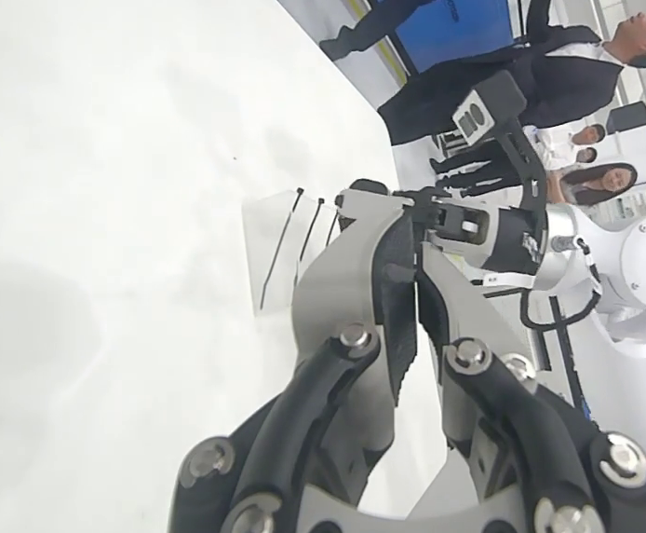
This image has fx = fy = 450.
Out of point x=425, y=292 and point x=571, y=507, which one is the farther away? Point x=425, y=292
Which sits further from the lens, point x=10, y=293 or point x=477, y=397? Point x=10, y=293
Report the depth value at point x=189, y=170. 0.322 m
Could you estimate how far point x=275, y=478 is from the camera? 0.071 m
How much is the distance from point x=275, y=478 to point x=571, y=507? 0.044 m
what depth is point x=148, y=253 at 0.280 m
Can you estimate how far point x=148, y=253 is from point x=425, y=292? 0.213 m
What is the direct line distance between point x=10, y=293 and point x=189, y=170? 0.143 m
